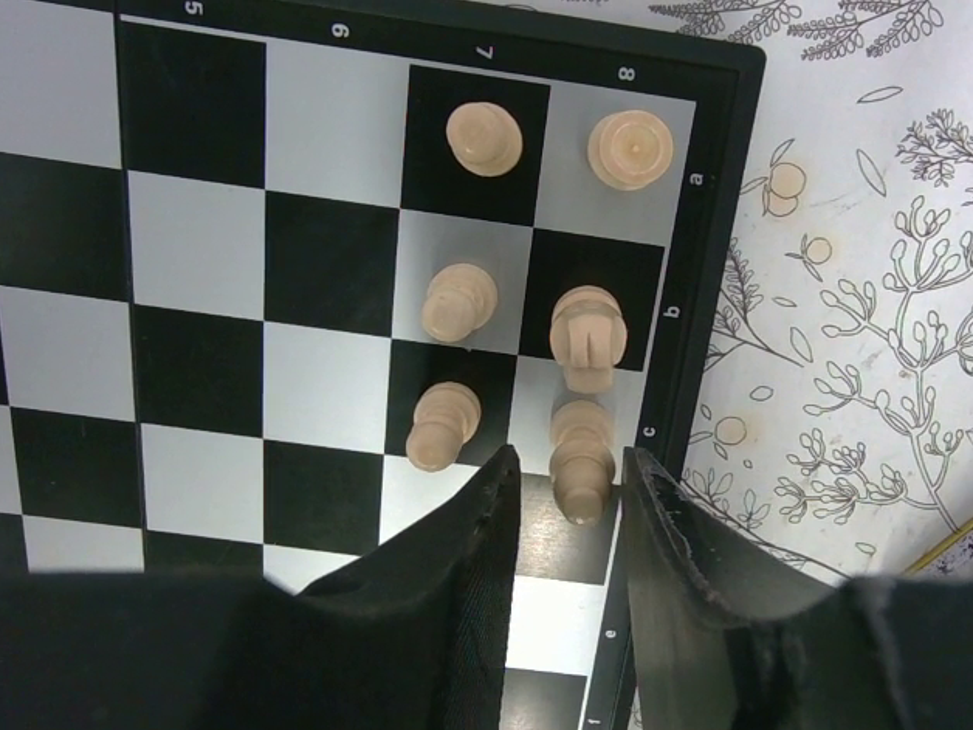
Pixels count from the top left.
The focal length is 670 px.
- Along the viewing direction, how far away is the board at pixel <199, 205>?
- 0.16m
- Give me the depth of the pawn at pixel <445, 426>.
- 0.15m
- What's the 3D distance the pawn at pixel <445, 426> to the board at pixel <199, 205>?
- 0.08m
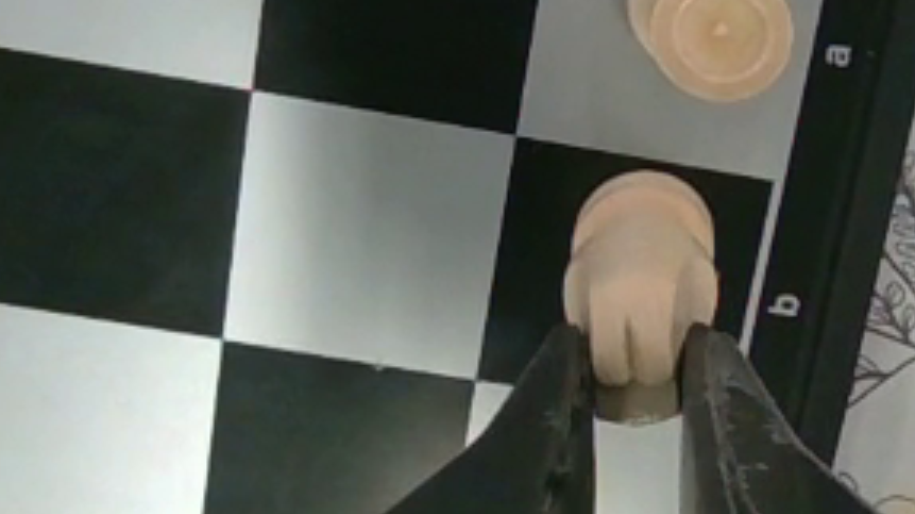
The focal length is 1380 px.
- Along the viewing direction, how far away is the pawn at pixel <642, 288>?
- 0.14m
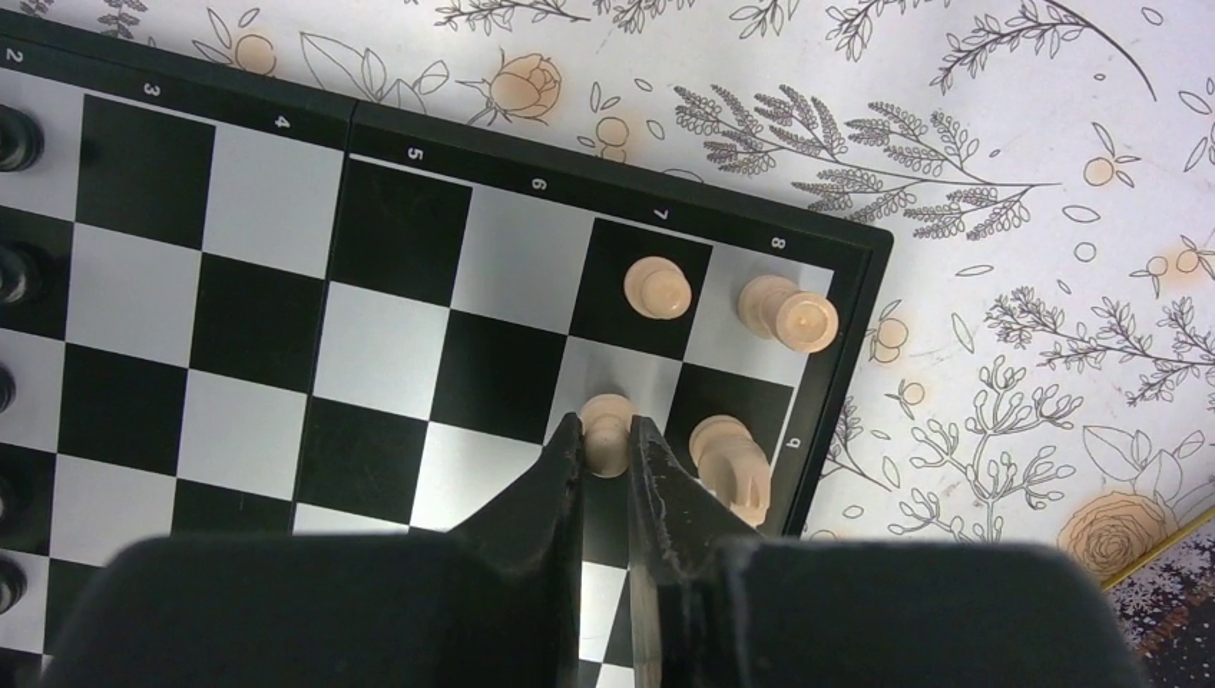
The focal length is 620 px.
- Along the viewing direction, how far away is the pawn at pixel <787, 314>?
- 0.13m
